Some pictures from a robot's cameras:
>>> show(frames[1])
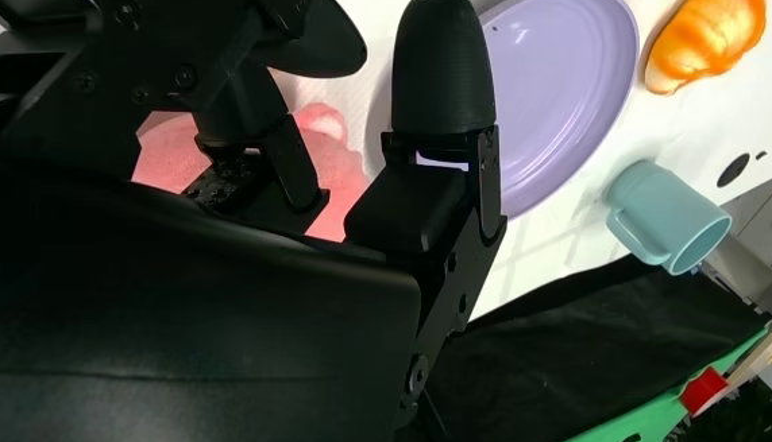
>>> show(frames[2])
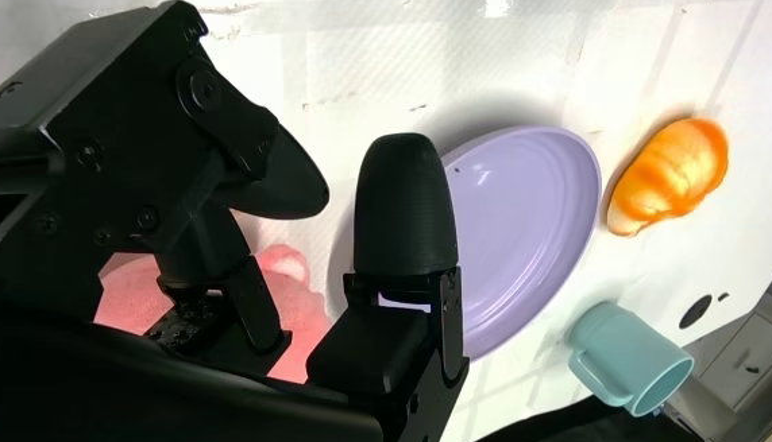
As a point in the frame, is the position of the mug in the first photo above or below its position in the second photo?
Above
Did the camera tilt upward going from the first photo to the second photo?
Yes
